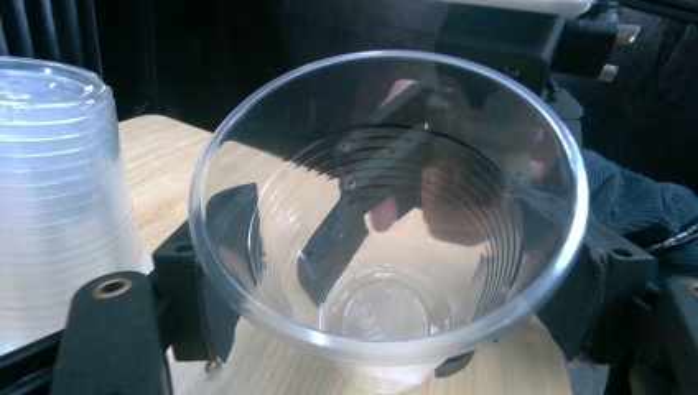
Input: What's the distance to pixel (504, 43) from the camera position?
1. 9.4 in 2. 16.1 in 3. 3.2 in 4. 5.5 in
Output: 4
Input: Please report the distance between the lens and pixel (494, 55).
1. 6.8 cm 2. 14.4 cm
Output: 2
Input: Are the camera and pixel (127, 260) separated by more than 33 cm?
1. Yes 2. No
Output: 2
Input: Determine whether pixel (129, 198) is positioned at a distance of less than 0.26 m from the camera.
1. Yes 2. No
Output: 1
